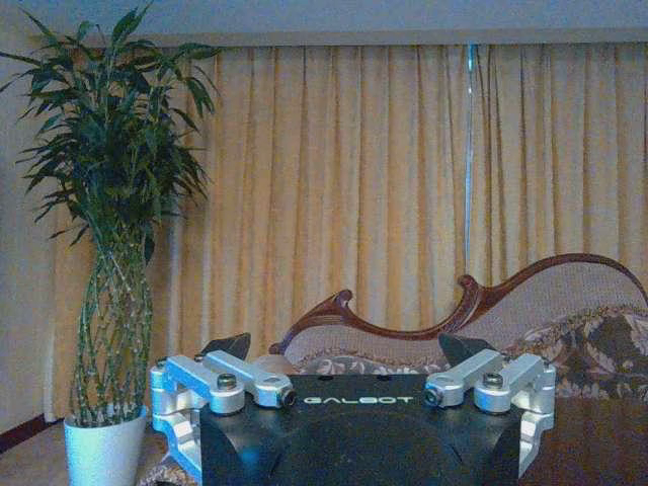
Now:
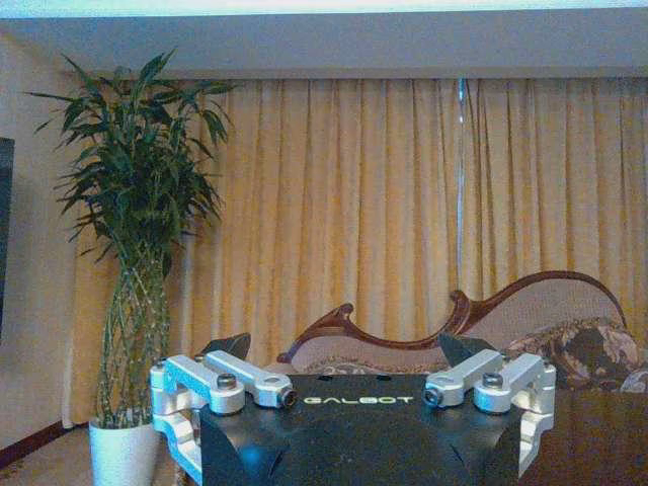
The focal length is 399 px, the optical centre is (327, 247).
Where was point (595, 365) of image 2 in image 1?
[622, 357]
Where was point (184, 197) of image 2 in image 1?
[166, 174]
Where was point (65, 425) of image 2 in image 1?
[47, 419]
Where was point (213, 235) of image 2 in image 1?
[201, 216]
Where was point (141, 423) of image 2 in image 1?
[122, 421]
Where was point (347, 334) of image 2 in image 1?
[346, 323]
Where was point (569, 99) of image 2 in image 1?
[589, 67]
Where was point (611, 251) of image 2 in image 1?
[631, 233]
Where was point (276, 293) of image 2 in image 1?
[270, 278]
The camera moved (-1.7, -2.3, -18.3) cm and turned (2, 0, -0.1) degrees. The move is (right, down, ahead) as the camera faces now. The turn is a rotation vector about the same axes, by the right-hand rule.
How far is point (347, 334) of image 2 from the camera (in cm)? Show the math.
In image 1: (346, 323)
Lens distortion: small
Corrected for the turn = (346, 323) rotated by (-2, 0, 0.1) degrees = (346, 338)
Disparity in y = 338 − 334 = 4 px, too small to triangulate
Depth ≈ 198.0 cm
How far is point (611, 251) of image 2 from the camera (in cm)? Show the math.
In image 1: (631, 233)
Lens distortion: small
Corrected for the turn = (631, 233) rotated by (-2, 0, 0.1) degrees = (631, 247)
Disparity in x = 631 − 611 = 20 px
Pixels from centre = 631 − 327 = 304 px
Depth = (focal length × move right − pixels from centre × move ahead) ÷ disparity = (399 × (-1.7) − 304 × (-18.3)) ÷ 20 = (-678.3 − (-5563.2)) ÷ 20 = 4884.9 ÷ 20 = 244.2 cm
